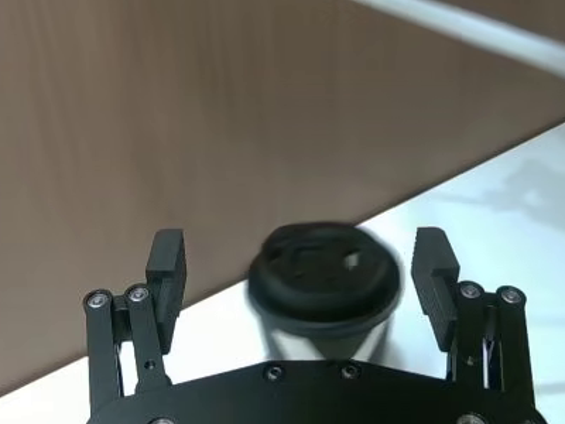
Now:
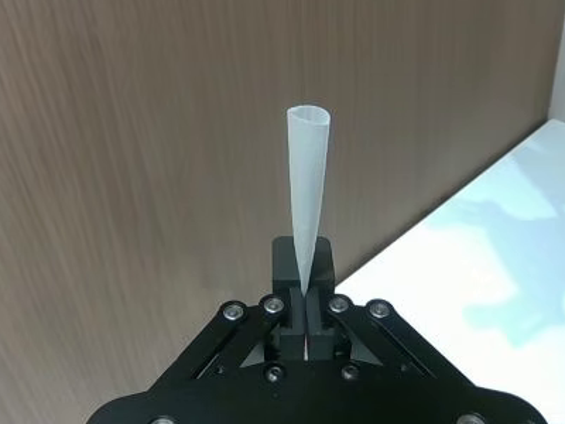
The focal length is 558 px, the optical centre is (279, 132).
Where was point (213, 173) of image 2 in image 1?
[279, 60]
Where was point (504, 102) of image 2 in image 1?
[546, 75]
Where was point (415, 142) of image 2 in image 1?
[459, 89]
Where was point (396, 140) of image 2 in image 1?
[440, 81]
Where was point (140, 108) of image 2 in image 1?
out of view
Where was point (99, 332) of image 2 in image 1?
[173, 183]
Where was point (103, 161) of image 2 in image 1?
[193, 21]
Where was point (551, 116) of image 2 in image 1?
out of view
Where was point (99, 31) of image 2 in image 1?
out of view
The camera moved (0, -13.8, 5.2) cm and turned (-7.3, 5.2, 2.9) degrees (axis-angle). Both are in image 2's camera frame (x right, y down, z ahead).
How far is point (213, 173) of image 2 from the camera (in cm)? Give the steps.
In image 1: (279, 60)
Lens distortion: small
With the camera's turn undone = (279, 60) rotated by (7.3, -5.2, -2.9) degrees = (222, -13)
Parallax in y = -13 - 173 = -186 px
Pixels from centre = -13 - 132 = -145 px
Depth = (focal length * move down - pixels from centre * move ahead) / parallax = (558 * (-13.8) - (-145) * 5.2) / (-186) = (-7700.4 - (-754)) / (-186) = -6946.4 / (-186) = 37.3 cm
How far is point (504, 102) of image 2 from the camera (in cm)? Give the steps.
In image 1: (546, 75)
Lens distortion: small
With the camera's turn undone = (546, 75) rotated by (7.3, -5.2, -2.9) degrees = (486, -7)
Parallax in y = -7 - 102 = -109 px
Pixels from centre = -7 - 132 = -139 px
Depth = (focal length * move down - pixels from centre * move ahead) / parallax = (558 * (-13.8) - (-139) * 5.2) / (-109) = (-7700.4 - (-722.8)) / (-109) = -6977.6 / (-109) = 64.0 cm
